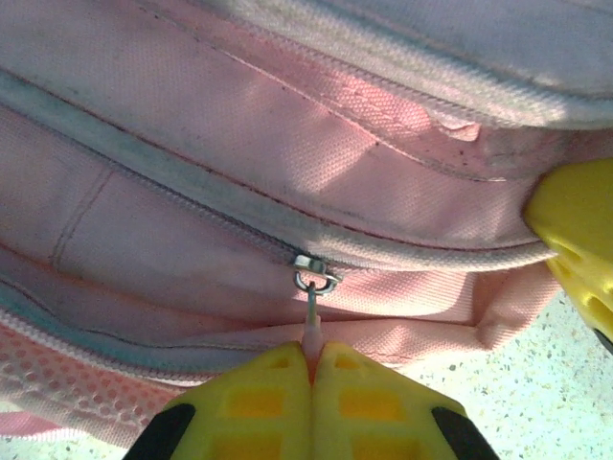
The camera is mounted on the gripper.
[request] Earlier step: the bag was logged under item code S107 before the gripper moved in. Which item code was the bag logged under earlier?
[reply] Item code S107
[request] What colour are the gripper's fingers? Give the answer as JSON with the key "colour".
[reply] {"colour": "yellow"}
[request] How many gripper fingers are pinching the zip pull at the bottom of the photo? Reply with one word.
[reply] Two
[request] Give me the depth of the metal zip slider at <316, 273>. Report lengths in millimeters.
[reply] 92
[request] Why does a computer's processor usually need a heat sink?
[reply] It carries heat away from the processor so it doesn't overheat.
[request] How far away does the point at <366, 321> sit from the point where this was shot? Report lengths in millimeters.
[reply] 108
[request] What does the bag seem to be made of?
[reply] Woven fabric
